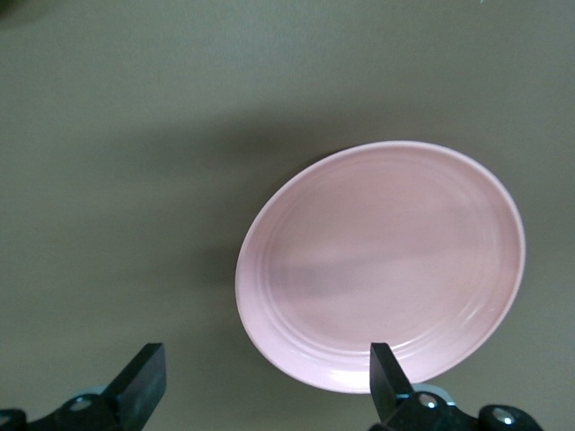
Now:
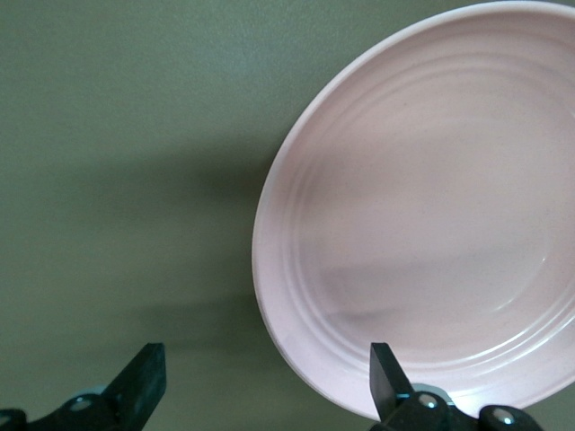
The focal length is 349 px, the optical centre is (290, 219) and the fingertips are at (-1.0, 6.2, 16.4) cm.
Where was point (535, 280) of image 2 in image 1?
[435, 298]
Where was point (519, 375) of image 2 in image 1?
[420, 362]
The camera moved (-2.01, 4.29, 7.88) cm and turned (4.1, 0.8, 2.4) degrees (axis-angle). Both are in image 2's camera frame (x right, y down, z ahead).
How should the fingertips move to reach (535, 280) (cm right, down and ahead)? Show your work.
Match in image 1: (435, 298)
Lens distortion: small
With the camera's turn undone = (435, 298) rotated by (-4.1, -0.8, -2.4) degrees = (436, 318)
Parallax in x = 436 - 535 = -99 px
Pixels from centre = 436 - 290 = 146 px
Depth = (focal length × move right - pixels from centre × move ahead) / parallax = (349 × (-2.01) - 146 × 7.88) / (-99) = (-701.49 - 1150.48) / (-99) = -1851.97 / (-99) = 18.7 cm
Right of the camera ≈ 13.3 cm
Down from the camera ≈ 3.3 cm
Offset = (right, down, depth) - fingertips = (13.3, 3.3, 18.7) - (-1.0, 6.2, 16.4) = (14.3, -2.9, 2.3) cm
Between the fingers? no
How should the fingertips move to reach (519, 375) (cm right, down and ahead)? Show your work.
Match in image 1: (420, 362)
Lens distortion: small
With the camera's turn undone = (420, 362) rotated by (-4.1, -0.8, -2.4) degrees = (425, 386)
Parallax in x = 425 - 519 = -94 px
Pixels from centre = 425 - 290 = 135 px
Depth = (focal length × move right - pixels from centre × move ahead) / parallax = (349 × (-2.01) - 135 × 7.88) / (-94) = (-701.49 - 1063.8) / (-94) = -1765.29 / (-94) = 18.8 cm
Right of the camera ≈ 12.5 cm
Down from the camera ≈ 8.5 cm
Offset = (right, down, depth) - fingertips = (12.5, 8.5, 18.8) - (-1.0, 6.2, 16.4) = (13.5, 2.3, 2.4) cm
Between the fingers? no
